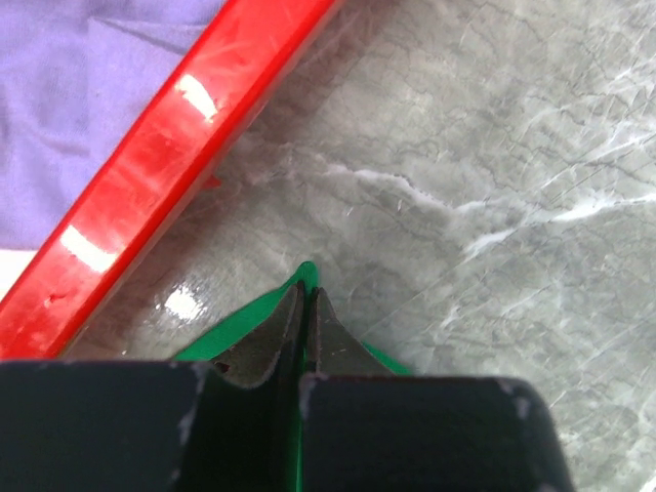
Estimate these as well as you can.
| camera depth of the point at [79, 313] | 7 cm |
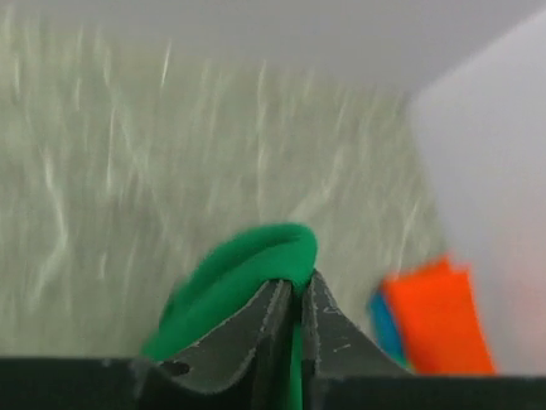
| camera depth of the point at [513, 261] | 80 cm |
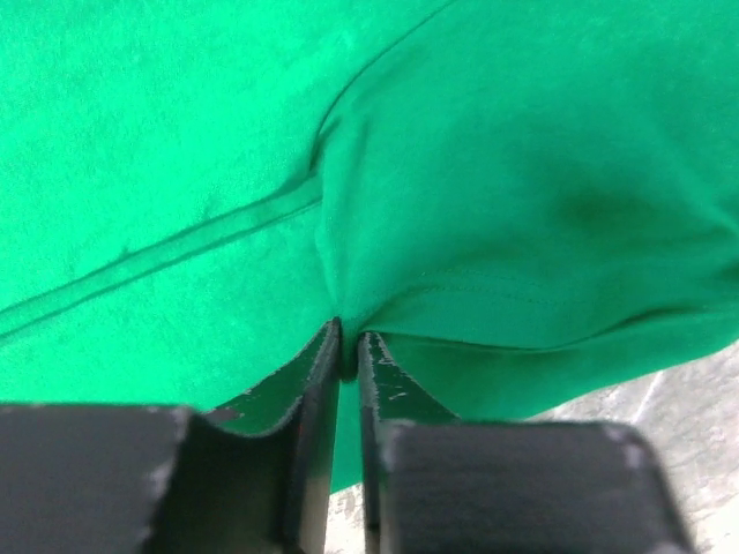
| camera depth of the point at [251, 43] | 14 cm |
